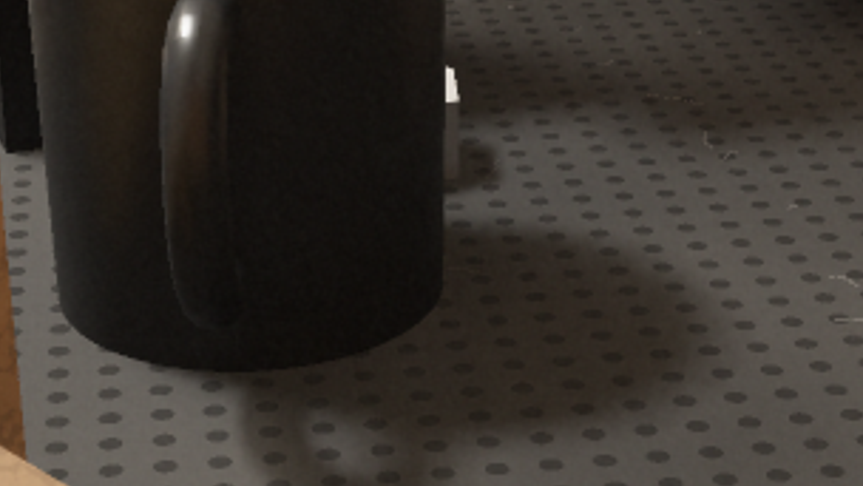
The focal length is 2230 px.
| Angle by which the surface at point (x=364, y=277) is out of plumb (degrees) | 1 |
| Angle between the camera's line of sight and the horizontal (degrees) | 24 |
